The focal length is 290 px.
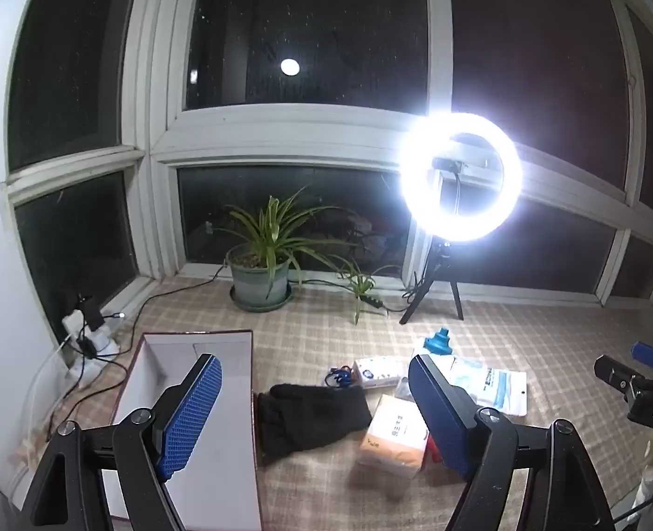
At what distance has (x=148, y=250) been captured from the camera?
2.223 feet

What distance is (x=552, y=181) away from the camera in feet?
1.913

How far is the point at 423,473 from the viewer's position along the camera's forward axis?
11.90 inches

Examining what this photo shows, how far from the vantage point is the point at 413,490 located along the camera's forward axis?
0.279 metres

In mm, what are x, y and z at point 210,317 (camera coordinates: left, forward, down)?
(261, 602, 115)

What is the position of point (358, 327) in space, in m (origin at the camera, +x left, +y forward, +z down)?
(-0.071, 0.613, 0.134)

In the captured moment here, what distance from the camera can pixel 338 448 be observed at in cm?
34.6

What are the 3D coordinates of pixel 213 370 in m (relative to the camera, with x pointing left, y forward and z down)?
(0.046, 0.105, 0.042)

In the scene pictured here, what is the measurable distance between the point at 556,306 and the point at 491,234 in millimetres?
382

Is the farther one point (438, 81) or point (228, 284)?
point (228, 284)

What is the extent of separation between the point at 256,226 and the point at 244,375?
31.7 centimetres

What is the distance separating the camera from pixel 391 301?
0.720 meters

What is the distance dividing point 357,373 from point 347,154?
44.8 cm

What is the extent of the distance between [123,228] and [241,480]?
0.658 metres

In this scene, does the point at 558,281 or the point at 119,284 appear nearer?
the point at 119,284

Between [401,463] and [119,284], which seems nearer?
[401,463]

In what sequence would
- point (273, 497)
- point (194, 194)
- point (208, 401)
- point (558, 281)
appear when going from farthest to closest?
1. point (558, 281)
2. point (194, 194)
3. point (273, 497)
4. point (208, 401)

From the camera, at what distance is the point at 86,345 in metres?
0.382

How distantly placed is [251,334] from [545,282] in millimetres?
942

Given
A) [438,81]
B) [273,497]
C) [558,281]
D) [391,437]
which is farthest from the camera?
[558,281]

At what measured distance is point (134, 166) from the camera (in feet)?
1.885

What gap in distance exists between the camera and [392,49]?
1.682ft

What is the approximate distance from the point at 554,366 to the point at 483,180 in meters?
0.477
